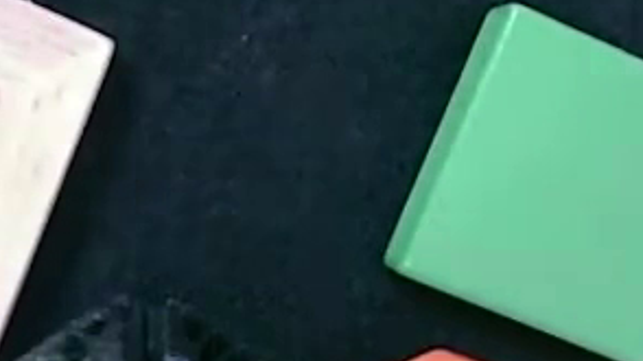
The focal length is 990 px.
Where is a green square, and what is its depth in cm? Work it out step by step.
Pixel: (578, 169)
Endpoints: (512, 316), (627, 56)
Size in the image = √((627 - 512)² + (316 - 56)²) = 284 px
Real size ≈ 3.5 cm
Distance = focal length · real size / size in the image = 990 · 3.5 / 284 = 12.2 cm
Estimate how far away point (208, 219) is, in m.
0.127
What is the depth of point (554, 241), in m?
0.124
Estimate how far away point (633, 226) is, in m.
0.125
